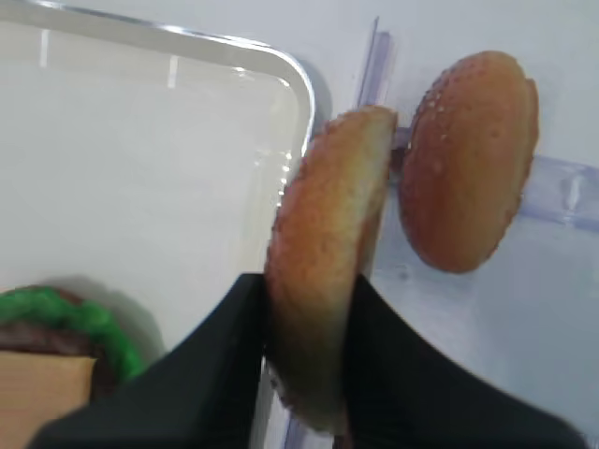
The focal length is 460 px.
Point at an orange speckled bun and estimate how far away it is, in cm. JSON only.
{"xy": [474, 126], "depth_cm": 16.0}
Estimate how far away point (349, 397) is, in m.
0.105
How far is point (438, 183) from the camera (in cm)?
17.2
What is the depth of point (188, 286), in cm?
26.6
